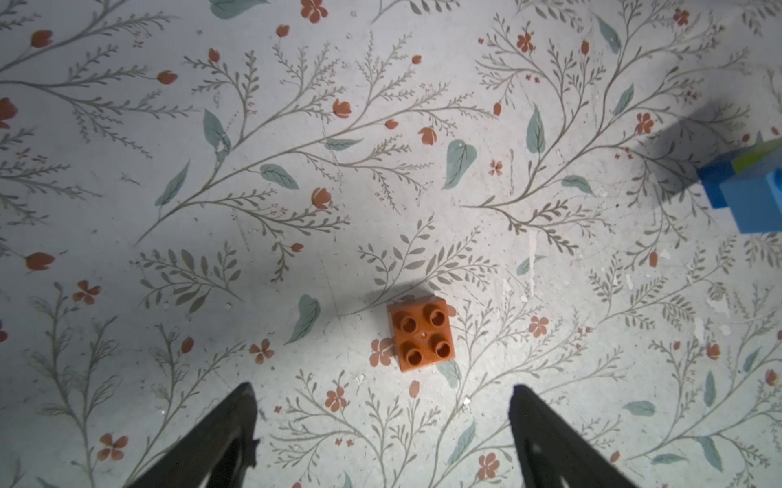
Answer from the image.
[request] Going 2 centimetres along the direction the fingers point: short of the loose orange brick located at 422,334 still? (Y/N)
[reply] Y.
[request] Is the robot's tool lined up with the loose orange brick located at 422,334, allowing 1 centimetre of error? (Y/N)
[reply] N.
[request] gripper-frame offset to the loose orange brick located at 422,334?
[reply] 1.7 centimetres to the right, 2.0 centimetres down, 5.0 centimetres forward.
